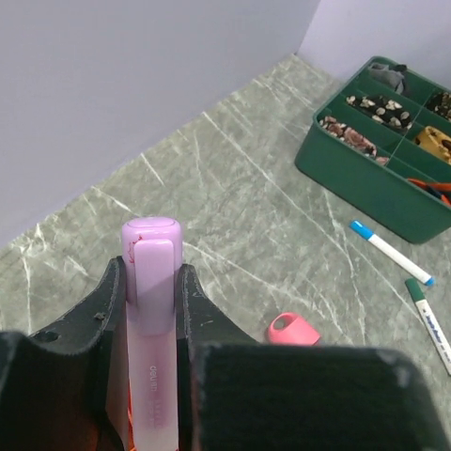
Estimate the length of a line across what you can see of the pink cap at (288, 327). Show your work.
Actual size ≈ 4.4 cm
Endpoints: (269, 327), (314, 329)
Size in the image = √((314 - 269)² + (329 - 327)²) = 45 px
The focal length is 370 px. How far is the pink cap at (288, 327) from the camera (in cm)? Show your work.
Depth = focal length · actual size / size in the image = 370 · 4.4 / 45 = 36.2 cm
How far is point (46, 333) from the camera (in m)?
0.077
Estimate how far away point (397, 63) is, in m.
0.693
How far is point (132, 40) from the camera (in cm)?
37.5
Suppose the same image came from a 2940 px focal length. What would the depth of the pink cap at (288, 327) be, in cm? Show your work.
Depth = focal length · actual size / size in the image = 2940 · 4.4 / 45 = 287.5 cm
